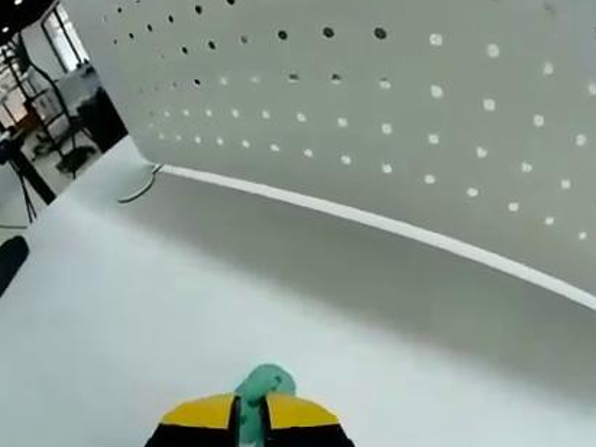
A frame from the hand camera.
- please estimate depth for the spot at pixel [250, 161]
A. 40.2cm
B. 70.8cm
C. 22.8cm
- C.
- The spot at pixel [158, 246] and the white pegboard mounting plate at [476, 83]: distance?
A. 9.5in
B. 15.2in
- A.
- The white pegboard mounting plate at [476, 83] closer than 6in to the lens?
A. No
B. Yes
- B.
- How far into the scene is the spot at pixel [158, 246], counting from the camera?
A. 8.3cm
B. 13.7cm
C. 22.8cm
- C.
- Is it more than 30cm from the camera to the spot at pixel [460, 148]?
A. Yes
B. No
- B.
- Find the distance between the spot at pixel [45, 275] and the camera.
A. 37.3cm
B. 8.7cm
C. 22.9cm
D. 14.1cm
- C.
